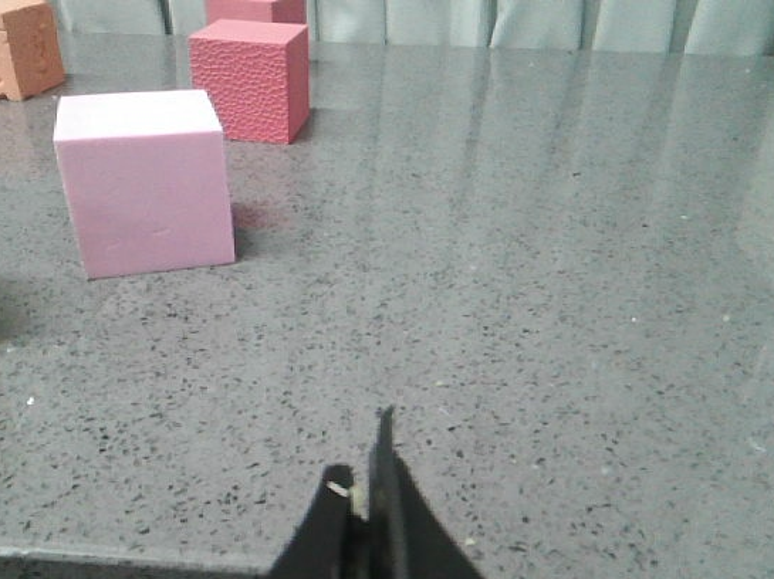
Q1. Is the breadth of the pink cube at (141, 155) smaller than 40 mm?
A1. No.

Q2. In this picture, how far from the camera is the pink cube at (141, 155)?
A2. About 272 mm.

